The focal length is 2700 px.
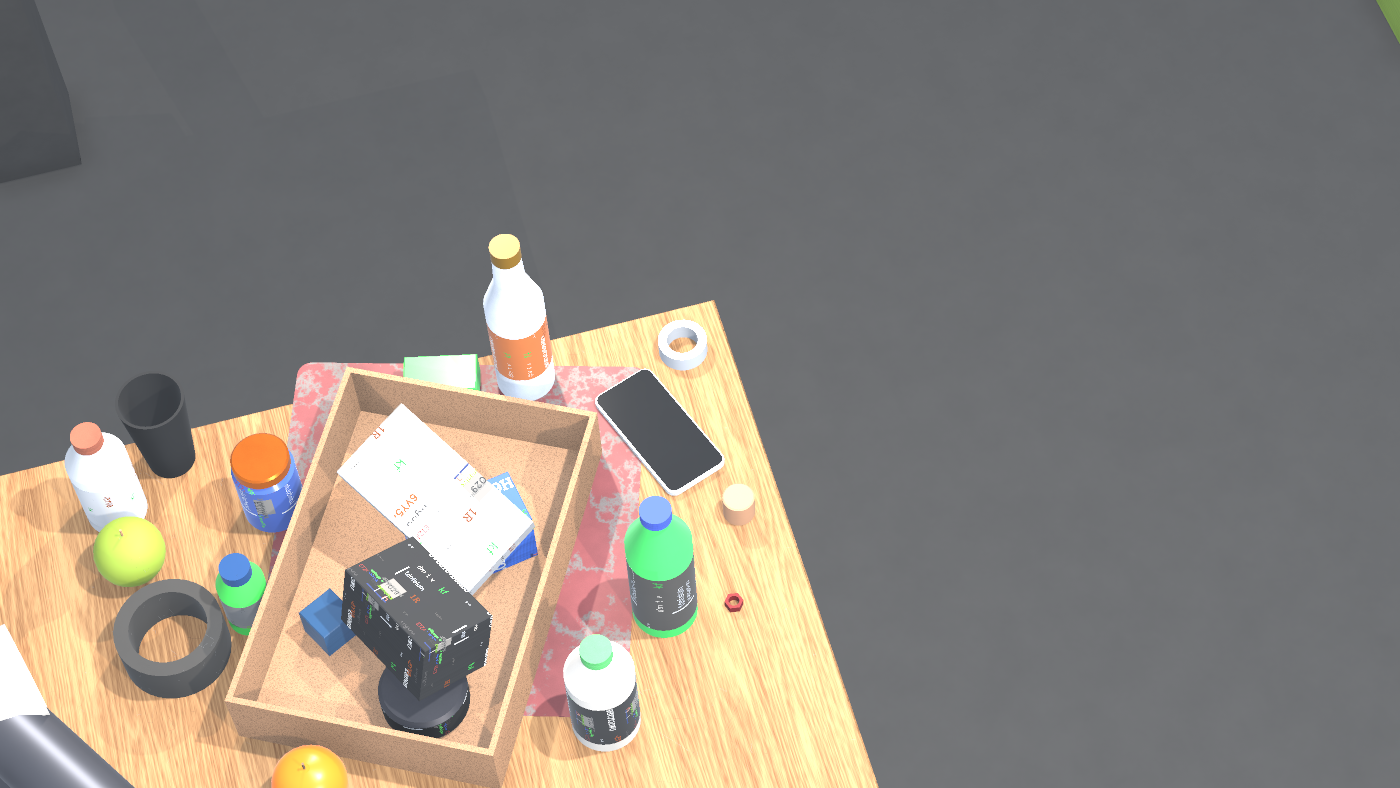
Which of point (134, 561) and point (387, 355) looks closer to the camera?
point (134, 561)

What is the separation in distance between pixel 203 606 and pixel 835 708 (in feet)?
2.02

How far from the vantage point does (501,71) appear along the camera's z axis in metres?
3.98

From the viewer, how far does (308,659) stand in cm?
261.7

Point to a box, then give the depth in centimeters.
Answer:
(436,498), 257.9 centimeters

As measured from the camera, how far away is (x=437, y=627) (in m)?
2.49

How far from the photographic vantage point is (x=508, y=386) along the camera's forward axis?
2754 millimetres

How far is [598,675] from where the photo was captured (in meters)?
2.46

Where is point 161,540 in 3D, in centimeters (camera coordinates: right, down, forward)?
(-52.8, 14.4, 265.1)

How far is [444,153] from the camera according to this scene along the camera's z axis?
390.0cm

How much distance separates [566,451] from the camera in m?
2.73

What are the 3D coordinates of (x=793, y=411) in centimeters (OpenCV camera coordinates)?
(12.6, 2.4, 364.2)

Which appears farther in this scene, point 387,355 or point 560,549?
point 387,355

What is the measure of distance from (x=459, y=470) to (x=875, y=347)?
1212 millimetres

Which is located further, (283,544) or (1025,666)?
(1025,666)

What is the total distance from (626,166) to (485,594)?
1338 mm

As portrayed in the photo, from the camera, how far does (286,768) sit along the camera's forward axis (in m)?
2.49

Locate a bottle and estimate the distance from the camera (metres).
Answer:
[517, 324], 2.654 metres

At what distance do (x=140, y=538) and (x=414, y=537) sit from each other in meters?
0.28
